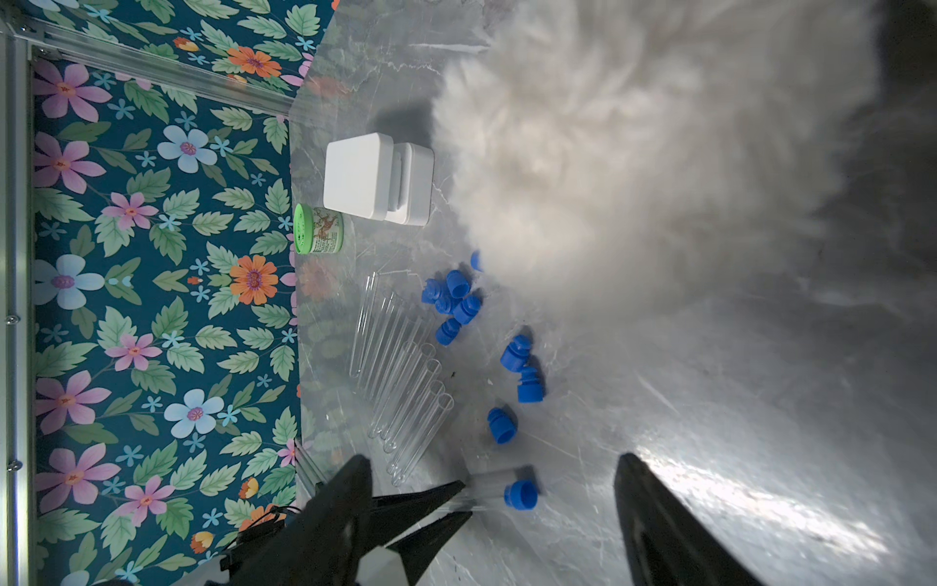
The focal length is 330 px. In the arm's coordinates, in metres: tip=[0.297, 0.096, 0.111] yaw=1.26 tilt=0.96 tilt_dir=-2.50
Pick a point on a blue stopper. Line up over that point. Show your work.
Blue stopper: pixel (502, 428)
Going straight down, the gripper lands at: (643, 402)
Offset right in the image: about -0.090 m
Offset up in the image: about -0.036 m
Image right, in the arm's axes = (cos(yaw), sin(yaw)) = (cos(1.26), sin(1.26)) = (0.306, 0.952)
Image up, in the arm's axes = (-sin(yaw), cos(yaw)) = (-0.952, 0.306)
Move = offset right * image right + offset up * image up = -0.090 * (0.306, 0.952) + (-0.036) * (-0.952, 0.306) = (0.007, -0.097) m
Target = tip + move = (0.297, 0.096) + (0.007, -0.097) = (0.304, -0.001) m
Length of the move = sqrt(0.007^2 + (-0.097)^2) = 0.097 m
Lined up before the move (within 0.02 m)? 0.097 >= 0.02, so no
